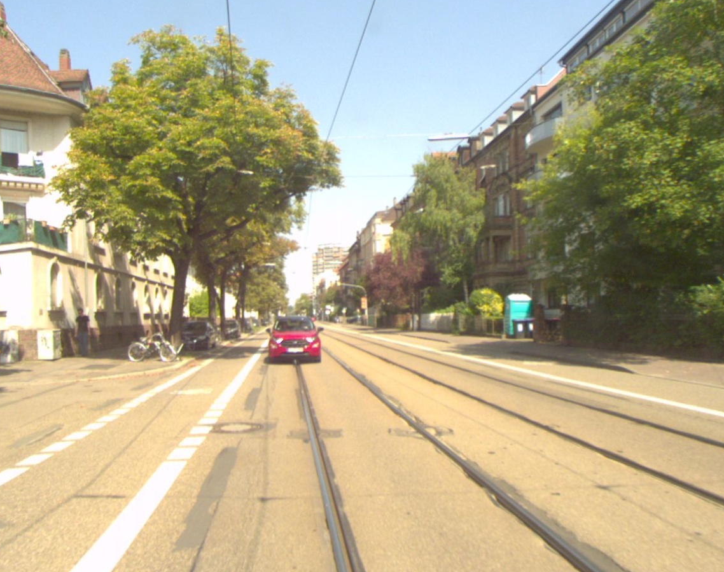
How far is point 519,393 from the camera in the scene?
13063 mm

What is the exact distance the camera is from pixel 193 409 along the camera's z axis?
1048cm

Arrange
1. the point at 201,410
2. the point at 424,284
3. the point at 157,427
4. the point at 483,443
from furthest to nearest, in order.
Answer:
the point at 424,284
the point at 201,410
the point at 157,427
the point at 483,443

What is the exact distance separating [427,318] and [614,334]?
26911 millimetres

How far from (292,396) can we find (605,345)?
47.2ft

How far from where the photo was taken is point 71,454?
7026 millimetres

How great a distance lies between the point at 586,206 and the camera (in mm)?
20187

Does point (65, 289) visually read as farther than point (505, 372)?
Yes

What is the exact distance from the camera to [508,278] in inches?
1789

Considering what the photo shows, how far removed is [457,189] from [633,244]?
26.8m

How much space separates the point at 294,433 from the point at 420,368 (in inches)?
414

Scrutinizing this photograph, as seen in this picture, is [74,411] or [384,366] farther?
[384,366]

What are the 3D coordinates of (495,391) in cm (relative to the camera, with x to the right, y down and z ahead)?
(280, 236, 1314)

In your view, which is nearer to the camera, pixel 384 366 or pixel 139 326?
pixel 384 366

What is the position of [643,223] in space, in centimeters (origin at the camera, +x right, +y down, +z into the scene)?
(799, -176, 1830)

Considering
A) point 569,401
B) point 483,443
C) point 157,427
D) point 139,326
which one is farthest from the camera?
point 139,326

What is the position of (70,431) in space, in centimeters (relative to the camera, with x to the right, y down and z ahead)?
(-470, 233, 860)

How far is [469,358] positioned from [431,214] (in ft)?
69.6

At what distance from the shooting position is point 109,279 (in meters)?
27.1

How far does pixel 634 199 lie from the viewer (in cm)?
1672

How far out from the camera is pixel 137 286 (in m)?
32.3

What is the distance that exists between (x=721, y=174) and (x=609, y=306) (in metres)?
6.50

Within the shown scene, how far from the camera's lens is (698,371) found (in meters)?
16.2
